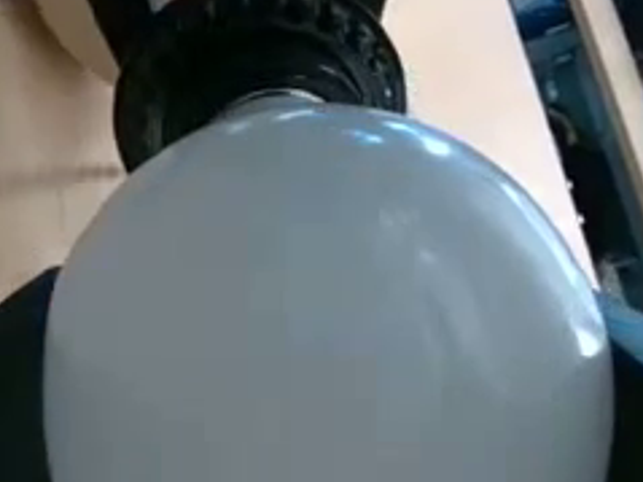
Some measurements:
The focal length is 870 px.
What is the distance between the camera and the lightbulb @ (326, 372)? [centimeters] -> Depth: 7.5 cm.
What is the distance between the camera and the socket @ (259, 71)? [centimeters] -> Depth: 15.5 cm.
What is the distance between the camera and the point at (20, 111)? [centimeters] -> Depth: 30.7 cm.
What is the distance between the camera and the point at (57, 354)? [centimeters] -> Depth: 7.9 cm.
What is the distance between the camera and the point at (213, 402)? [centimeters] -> Depth: 7.5 cm.
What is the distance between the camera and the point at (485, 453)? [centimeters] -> Depth: 7.7 cm.
